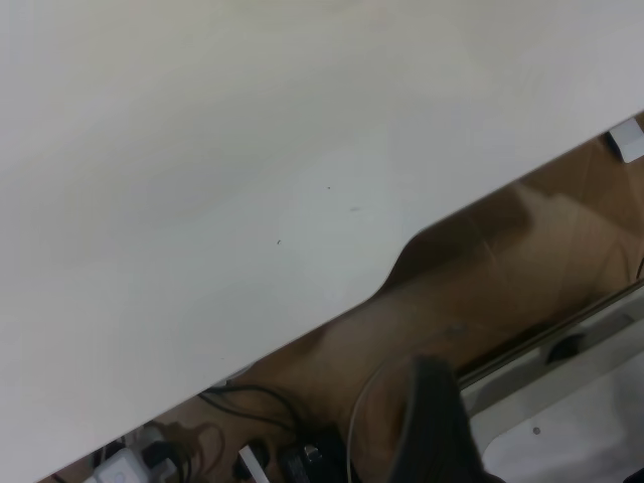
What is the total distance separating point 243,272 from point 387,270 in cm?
10.3

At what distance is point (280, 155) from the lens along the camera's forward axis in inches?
17.74

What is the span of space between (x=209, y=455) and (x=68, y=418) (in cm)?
84.0

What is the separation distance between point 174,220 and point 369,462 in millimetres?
915

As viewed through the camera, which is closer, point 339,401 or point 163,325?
point 163,325

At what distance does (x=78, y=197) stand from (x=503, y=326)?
99.3 cm

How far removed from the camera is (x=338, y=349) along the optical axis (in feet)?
4.08

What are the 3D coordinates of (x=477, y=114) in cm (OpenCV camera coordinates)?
(11.0, -10.0, 45.7)

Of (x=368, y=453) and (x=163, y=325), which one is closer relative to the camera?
(x=163, y=325)

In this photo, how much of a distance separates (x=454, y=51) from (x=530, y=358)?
677mm

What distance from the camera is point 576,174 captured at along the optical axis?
4.272 feet

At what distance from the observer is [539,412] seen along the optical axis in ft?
2.89

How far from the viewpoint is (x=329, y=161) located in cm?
45.1

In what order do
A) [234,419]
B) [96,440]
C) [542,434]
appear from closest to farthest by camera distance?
[96,440] < [542,434] < [234,419]

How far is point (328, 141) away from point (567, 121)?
0.18 m

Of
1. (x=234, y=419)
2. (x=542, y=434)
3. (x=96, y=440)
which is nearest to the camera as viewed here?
(x=96, y=440)

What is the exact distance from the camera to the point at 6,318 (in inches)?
16.95

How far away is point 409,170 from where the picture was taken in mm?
450

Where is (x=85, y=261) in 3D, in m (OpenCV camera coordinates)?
(-0.172, 0.009, 0.437)

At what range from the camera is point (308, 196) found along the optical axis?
1.465 ft

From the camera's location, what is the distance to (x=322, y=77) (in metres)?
0.46

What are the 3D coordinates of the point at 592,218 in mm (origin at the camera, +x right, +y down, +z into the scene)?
(547, -63, 1292)

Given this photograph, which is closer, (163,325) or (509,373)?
(163,325)
